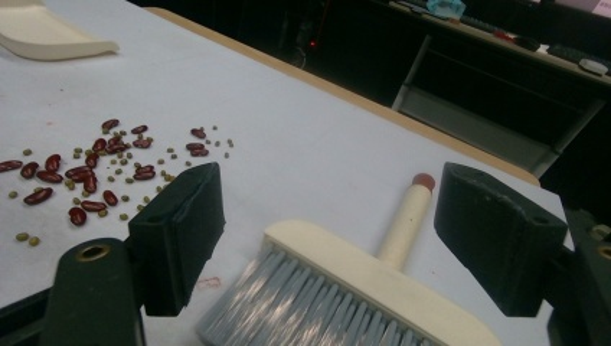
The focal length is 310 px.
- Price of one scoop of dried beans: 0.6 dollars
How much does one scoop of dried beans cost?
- One scoop of dried beans costs 0.6 dollars.
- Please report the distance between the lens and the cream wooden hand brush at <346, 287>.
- Approximately 19.6 centimetres
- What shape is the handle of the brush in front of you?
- It is a straight, round rod.
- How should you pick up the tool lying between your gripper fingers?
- Grasp it by its handle rather than by its bristles.
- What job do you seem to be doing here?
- Sweeping up spilled beans
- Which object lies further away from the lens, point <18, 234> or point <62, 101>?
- Point <62, 101>
